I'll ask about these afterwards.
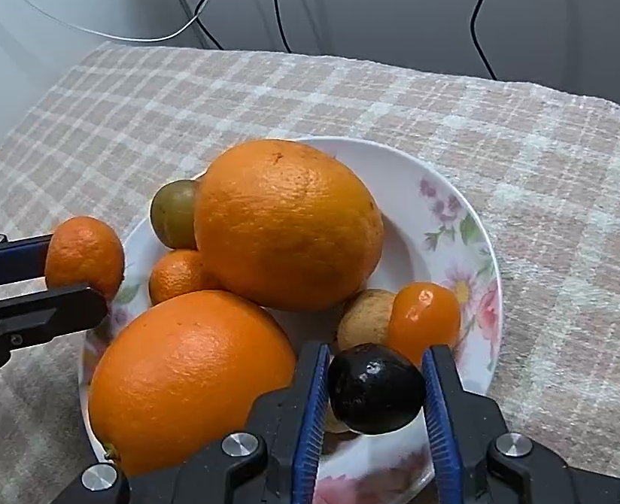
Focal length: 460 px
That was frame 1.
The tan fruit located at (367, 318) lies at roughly 158 mm from the camera.
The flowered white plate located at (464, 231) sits 163 mm from the camera.
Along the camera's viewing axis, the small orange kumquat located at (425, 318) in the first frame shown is 139 mm out.
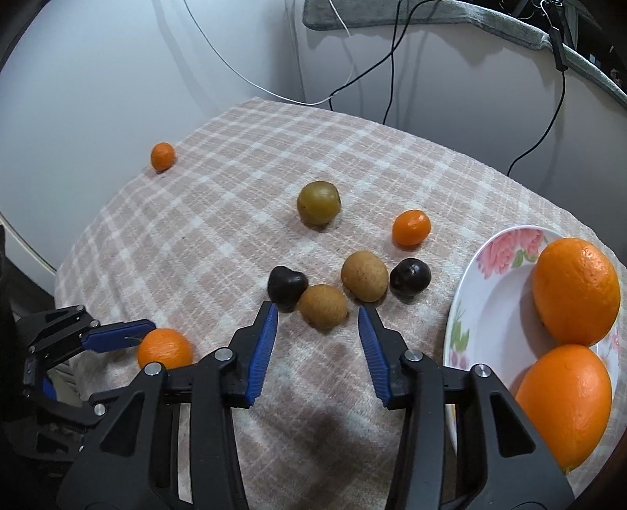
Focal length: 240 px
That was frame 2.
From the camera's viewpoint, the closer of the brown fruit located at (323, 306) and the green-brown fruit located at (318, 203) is the brown fruit.
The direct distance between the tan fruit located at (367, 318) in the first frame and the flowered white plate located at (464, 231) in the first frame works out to 48 mm.
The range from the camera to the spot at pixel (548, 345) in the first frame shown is 158 mm.
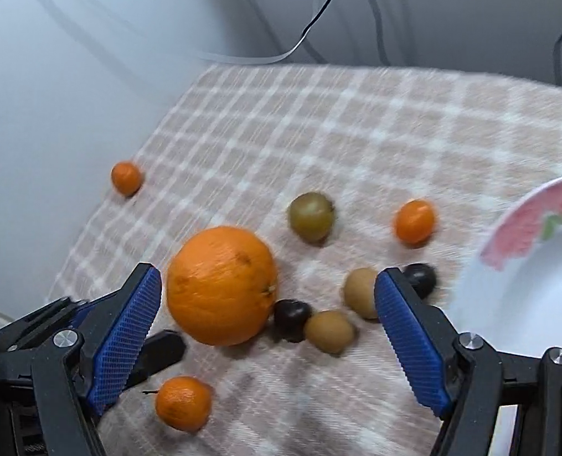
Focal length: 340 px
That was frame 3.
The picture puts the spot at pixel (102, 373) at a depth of 68 mm.
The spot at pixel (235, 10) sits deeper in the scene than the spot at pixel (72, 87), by 133 mm.
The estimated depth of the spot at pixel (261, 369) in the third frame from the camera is 203 mm.
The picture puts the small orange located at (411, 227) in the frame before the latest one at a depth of 151 mm.
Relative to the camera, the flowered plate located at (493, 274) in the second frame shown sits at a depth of 117 mm.
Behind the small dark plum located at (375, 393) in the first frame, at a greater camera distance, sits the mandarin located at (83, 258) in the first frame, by 54 mm.
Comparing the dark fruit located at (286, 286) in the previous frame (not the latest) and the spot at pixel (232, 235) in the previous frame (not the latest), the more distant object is the spot at pixel (232, 235) in the previous frame (not the latest).
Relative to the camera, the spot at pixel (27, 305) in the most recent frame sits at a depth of 365 mm.
